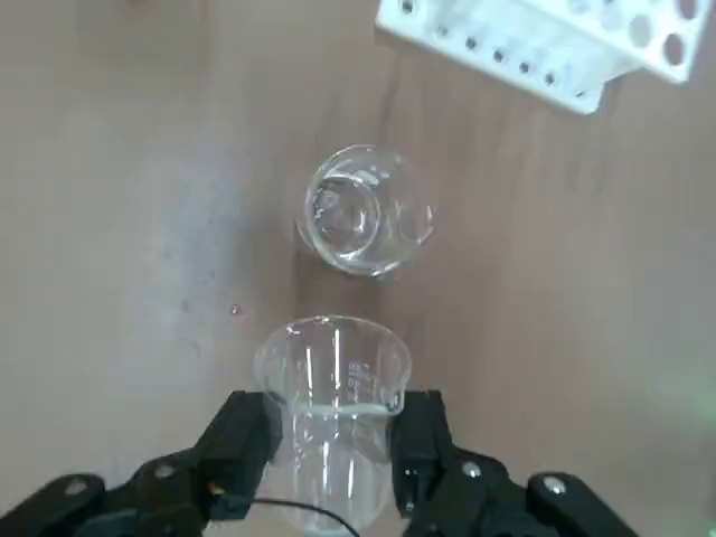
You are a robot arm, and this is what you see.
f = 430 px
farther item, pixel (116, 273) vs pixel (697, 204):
pixel (697, 204)
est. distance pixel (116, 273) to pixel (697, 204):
552 millimeters
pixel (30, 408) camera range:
311 millimeters
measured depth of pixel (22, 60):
291 millimeters
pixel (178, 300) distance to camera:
330 millimeters
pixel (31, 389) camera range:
310 millimeters
